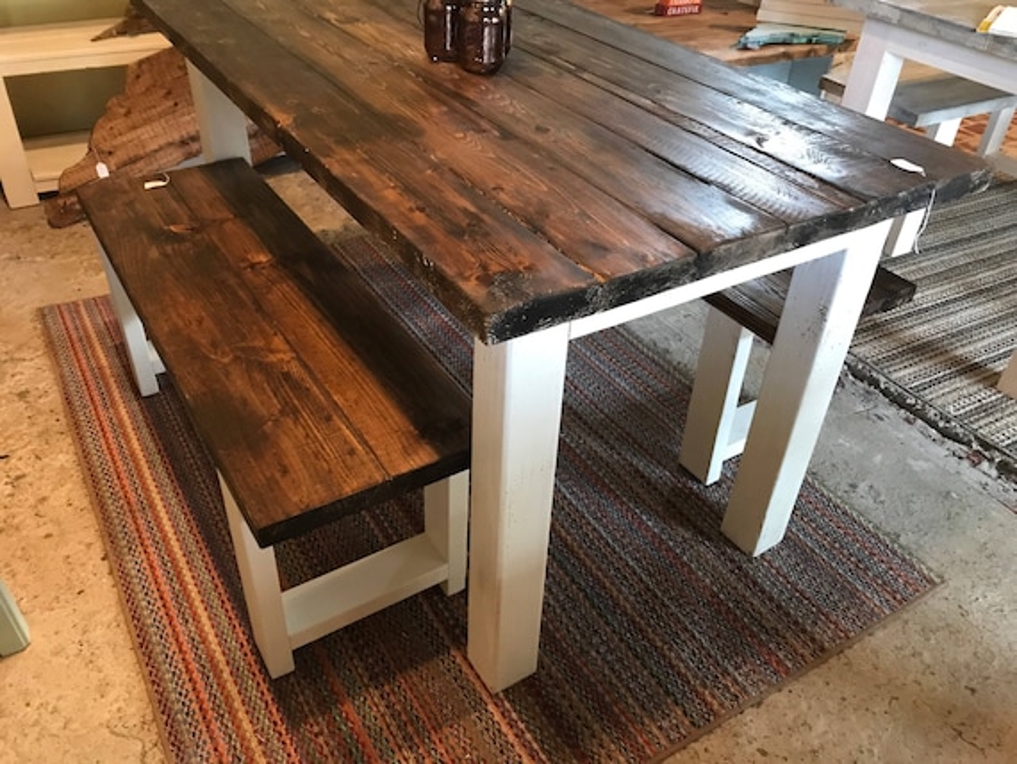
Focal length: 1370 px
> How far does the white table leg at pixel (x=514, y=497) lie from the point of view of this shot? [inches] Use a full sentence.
The distance between the lens and the white table leg at pixel (x=514, y=497) is 83.9 in.
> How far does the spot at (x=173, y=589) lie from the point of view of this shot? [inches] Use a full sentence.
The distance between the lens and the spot at (x=173, y=589) is 100.5 in.
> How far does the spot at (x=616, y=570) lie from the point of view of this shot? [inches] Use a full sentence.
The distance between the lens and the spot at (x=616, y=570) is 104.1 in.
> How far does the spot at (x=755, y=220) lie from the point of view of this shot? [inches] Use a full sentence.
The distance between the lens and the spot at (x=755, y=220) is 79.9 in.
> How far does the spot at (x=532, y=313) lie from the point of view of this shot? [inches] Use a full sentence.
The distance between the lens and the spot at (x=532, y=313) is 73.6 in.
